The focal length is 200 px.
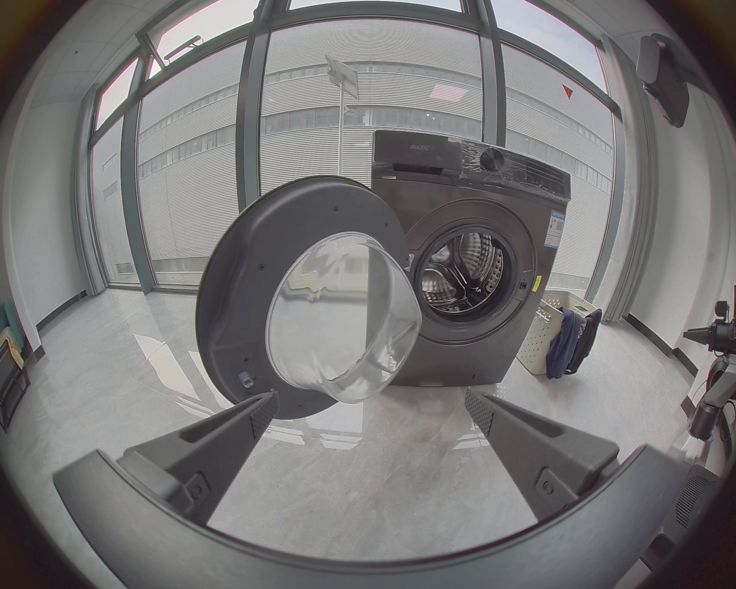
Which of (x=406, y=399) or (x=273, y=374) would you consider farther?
(x=406, y=399)

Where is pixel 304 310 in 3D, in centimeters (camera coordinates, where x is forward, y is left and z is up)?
(25.6, 8.3, -2.2)

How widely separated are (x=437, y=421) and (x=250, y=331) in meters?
0.67

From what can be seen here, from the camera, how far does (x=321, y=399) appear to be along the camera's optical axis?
1.190 ft

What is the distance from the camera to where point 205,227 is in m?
1.21

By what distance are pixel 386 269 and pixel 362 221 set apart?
92mm

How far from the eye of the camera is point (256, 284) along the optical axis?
213 millimetres

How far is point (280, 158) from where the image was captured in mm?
1035

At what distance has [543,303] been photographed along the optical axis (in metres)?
0.69

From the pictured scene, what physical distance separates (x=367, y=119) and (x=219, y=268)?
4.044 ft

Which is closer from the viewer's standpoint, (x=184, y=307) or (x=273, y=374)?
(x=273, y=374)

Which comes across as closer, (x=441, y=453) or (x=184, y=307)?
(x=441, y=453)

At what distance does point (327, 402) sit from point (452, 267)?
711mm

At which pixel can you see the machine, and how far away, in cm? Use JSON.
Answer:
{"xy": [467, 261], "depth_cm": 77.8}

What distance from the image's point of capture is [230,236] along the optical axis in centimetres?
18.7

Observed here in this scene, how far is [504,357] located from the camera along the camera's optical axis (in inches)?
25.57

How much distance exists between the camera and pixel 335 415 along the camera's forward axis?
0.63 metres

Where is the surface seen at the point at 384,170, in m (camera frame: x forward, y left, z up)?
(0.424, -0.039, 0.293)
